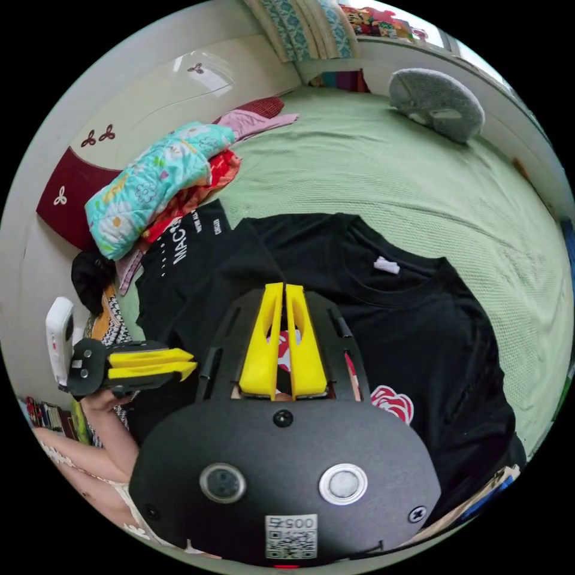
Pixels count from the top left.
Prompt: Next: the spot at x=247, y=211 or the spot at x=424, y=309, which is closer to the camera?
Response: the spot at x=424, y=309

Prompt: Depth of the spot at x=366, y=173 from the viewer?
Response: about 12.2 inches

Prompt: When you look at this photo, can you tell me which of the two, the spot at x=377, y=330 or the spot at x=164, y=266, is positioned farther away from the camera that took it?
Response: the spot at x=164, y=266

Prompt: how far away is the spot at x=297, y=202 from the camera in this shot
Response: about 13.1 inches

